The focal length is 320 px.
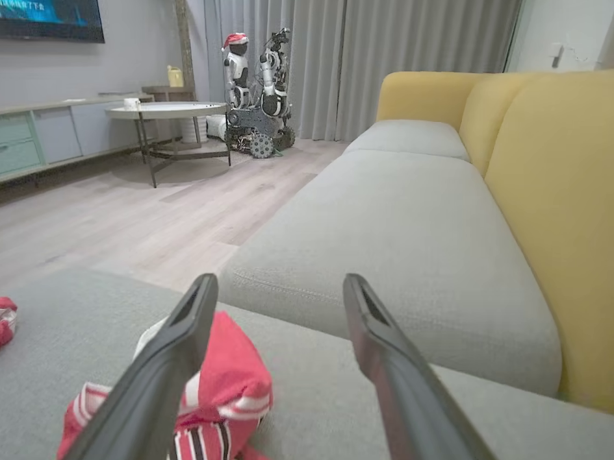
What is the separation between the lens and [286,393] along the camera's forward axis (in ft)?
0.975

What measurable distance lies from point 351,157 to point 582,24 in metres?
1.192

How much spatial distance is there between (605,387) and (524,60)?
2605mm

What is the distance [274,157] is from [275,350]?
260.6cm

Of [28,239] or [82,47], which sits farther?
[82,47]

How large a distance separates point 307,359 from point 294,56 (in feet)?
11.978

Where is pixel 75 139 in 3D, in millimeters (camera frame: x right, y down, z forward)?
(-1509, -597, 1995)

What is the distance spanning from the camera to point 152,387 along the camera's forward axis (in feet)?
0.211

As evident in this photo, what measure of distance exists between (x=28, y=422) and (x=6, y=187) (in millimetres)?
2497

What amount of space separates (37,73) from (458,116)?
286.7cm

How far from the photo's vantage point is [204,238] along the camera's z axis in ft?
4.614

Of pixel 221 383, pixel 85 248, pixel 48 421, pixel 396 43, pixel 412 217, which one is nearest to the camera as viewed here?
pixel 221 383

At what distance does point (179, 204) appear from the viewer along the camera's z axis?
177.0cm

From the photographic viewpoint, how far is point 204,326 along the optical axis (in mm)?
90

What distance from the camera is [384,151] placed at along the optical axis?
1.455 metres

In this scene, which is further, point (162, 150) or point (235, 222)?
point (162, 150)

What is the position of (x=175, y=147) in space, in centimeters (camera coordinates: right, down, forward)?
(-124.7, -78.5, 301.6)

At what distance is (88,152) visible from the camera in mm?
2092

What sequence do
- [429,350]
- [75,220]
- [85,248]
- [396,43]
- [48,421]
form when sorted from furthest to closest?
[396,43], [75,220], [85,248], [429,350], [48,421]

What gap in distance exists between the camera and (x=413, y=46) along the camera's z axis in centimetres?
310.8

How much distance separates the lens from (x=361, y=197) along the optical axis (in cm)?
87.0

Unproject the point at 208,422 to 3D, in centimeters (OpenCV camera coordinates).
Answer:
(-6.9, 13.7, 21.1)

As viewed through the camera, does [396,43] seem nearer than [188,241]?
No
